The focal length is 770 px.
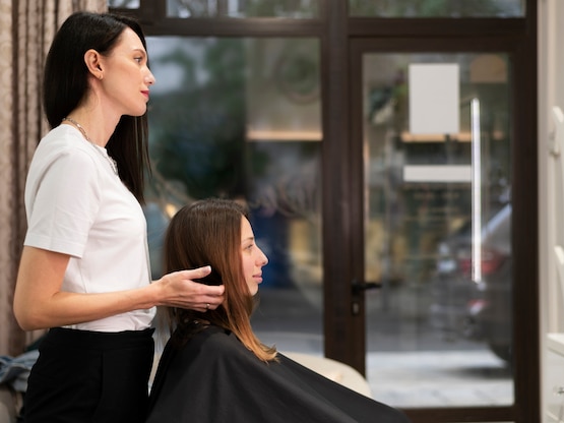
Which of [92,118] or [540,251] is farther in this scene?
[540,251]

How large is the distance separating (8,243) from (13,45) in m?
0.86

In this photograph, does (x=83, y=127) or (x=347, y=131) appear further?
(x=347, y=131)

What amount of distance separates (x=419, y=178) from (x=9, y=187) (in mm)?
1870

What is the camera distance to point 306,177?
3.71 metres

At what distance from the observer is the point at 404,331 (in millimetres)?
3732

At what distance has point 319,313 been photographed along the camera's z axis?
3.72m

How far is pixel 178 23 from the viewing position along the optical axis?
363cm

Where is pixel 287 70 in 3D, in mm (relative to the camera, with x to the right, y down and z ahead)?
(24, -676, 3699)

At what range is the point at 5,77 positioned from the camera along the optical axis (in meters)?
3.13

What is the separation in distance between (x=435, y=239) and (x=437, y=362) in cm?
60

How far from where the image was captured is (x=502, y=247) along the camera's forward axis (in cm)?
378

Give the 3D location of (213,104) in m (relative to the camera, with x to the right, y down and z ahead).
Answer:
(-0.33, -0.51, 3.69)

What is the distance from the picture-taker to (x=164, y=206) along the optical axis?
12.0 ft

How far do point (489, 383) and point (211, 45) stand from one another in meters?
2.13

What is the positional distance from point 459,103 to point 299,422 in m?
2.43

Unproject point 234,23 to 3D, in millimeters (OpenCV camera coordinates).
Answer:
(-225, -886, 3641)

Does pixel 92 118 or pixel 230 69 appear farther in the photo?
pixel 230 69

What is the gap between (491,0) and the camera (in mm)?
3712

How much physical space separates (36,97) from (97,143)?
1.91m

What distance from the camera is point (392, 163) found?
3727 millimetres
